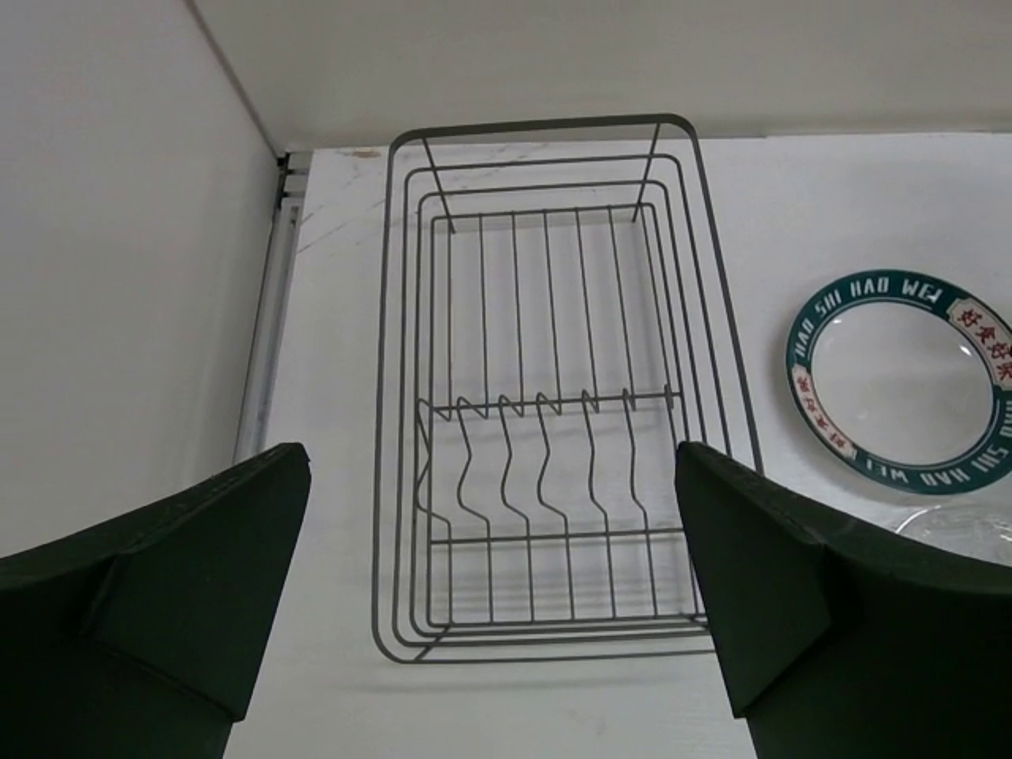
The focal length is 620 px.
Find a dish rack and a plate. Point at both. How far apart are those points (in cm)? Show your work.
Dish rack: at (560, 347), depth ≈ 54.5 cm
Plate: at (897, 356), depth ≈ 53.0 cm
Difference in the image plane ≈ 29.0 cm
Depth difference = 54.5 − 53.0 = 1.5 cm
Total distance = √(difference in the image plane² + depth difference²) = √(29.0² + 1.5²) = 29.0 cm
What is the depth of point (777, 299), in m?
0.55
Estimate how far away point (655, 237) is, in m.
0.58
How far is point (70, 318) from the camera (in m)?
0.38
